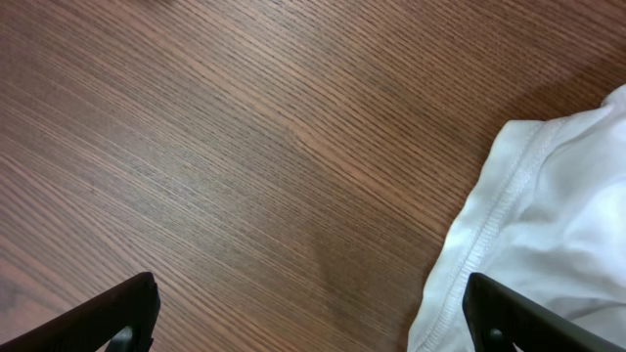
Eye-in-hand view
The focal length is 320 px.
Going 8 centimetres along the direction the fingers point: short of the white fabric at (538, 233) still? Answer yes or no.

No.

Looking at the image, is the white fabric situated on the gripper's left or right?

right

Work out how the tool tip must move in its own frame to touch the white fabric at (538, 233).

Right by 11.3 centimetres; down by 2.2 centimetres; forward by 5.8 centimetres.

